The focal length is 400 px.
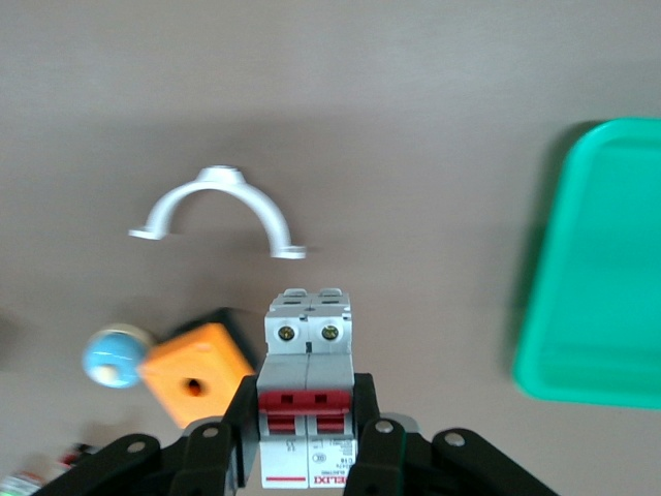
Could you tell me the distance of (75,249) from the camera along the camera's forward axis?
38.5cm

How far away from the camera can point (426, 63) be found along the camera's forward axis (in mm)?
316

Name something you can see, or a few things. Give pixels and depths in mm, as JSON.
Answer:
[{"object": "breaker", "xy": [308, 397], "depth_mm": 141}, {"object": "white clip", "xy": [220, 179], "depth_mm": 342}, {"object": "tray", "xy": [594, 268], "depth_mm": 367}, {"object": "orange box", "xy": [195, 374], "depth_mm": 352}, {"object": "blue dome", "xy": [113, 354], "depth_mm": 387}]

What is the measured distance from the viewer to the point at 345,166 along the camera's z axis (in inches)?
13.67

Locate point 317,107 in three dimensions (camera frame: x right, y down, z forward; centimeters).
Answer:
(-1.3, -11.8, 33.1)

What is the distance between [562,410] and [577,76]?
1.093 ft

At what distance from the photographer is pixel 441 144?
33.7 cm

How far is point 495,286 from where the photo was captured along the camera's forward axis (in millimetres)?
379

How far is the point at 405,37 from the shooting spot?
31.0 cm

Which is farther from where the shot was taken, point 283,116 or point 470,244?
point 470,244

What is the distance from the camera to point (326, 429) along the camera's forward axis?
143 millimetres

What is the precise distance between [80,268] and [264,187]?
0.207 m

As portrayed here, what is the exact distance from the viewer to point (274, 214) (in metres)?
0.352

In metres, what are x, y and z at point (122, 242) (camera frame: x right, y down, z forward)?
(-0.202, -0.007, 0.381)

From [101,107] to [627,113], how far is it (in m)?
0.437

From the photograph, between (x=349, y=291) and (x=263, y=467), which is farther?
(x=349, y=291)

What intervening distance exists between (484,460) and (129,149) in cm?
36.1

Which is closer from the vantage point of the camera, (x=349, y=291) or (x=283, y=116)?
(x=283, y=116)
